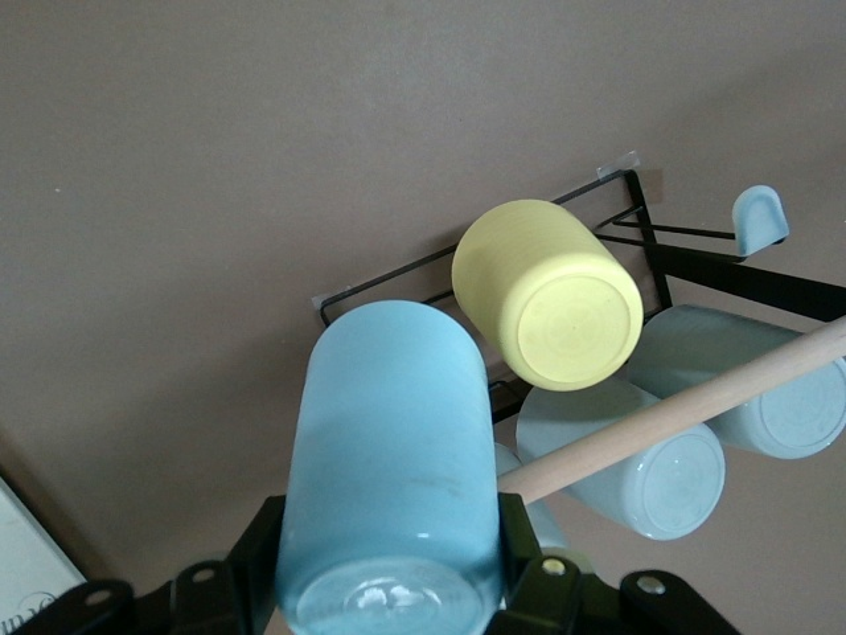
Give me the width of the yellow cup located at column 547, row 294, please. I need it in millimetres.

59 mm

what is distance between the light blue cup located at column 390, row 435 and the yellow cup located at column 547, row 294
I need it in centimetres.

8.8 cm

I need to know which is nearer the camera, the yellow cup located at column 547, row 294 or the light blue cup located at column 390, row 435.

The light blue cup

